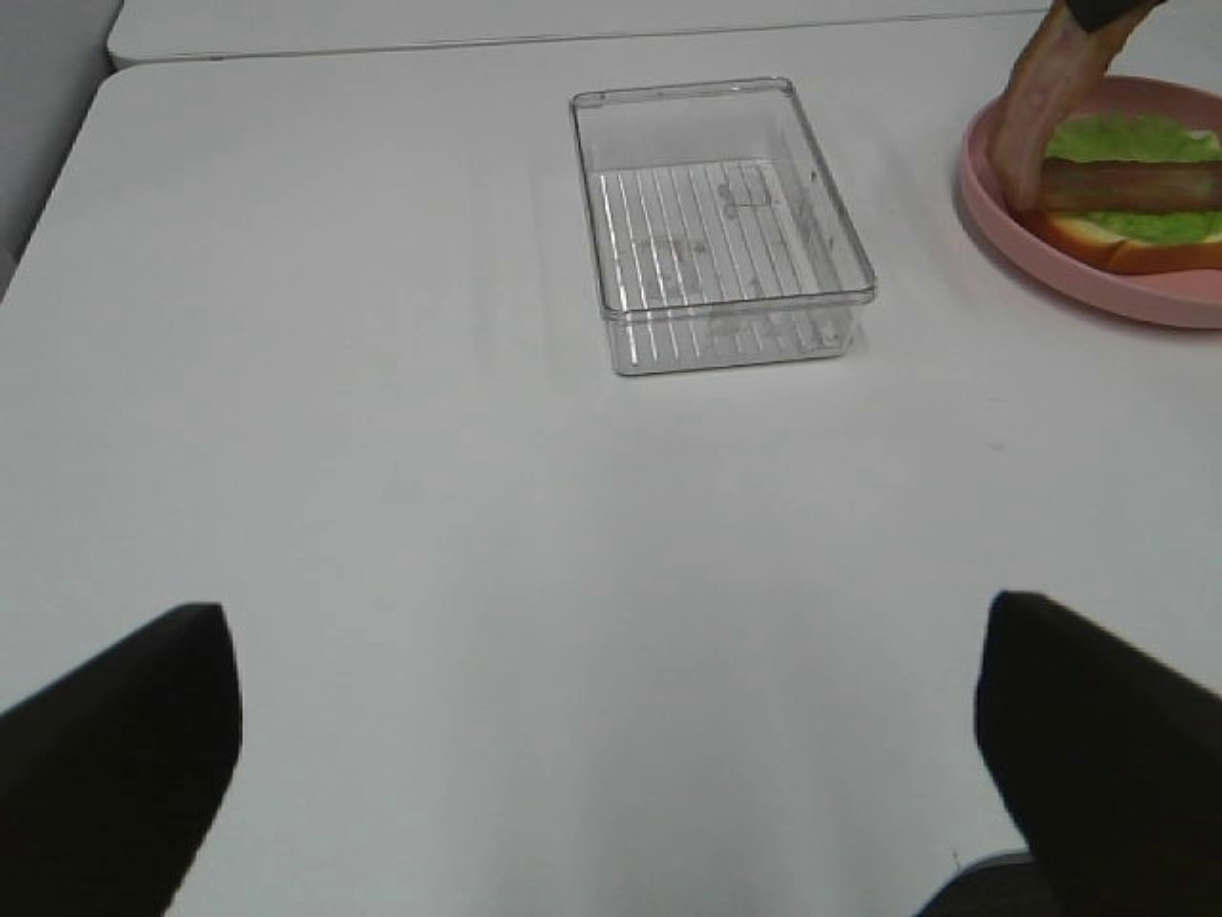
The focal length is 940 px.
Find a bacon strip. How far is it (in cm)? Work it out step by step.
Position in the image: (1062, 62)
Endpoints: (1016, 64), (1079, 101)
Span in pixels = √((1079 − 1016)² + (101 − 64)²) = 73 px
True span ≈ 3.8 cm
Distance from the camera = focal length × true span ÷ span in pixels = 940 × 3.8 ÷ 73 = 48.9 cm
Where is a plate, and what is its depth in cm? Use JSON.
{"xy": [1180, 297], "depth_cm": 47.4}
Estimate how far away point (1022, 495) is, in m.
0.429
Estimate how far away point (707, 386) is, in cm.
47.5
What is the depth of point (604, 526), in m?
0.421
